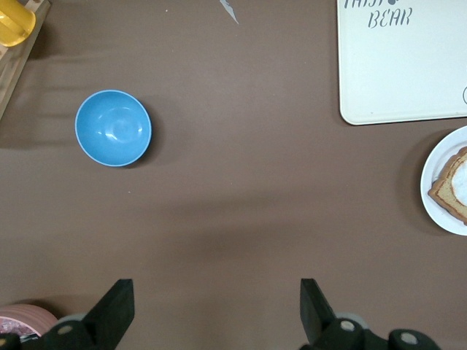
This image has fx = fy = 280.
Does moving the bowl at (112,124) to the image centre require increasing its x-coordinate?
a: yes b: no
a
Starting from the centre of the picture, which direction leads toward the plate at (454,141), right or left?
a: left b: right
b
Suppose you stand behind the camera facing the same way. Which shoulder, left or right, is the plate at (454,141) farther from?
a: left b: right
a
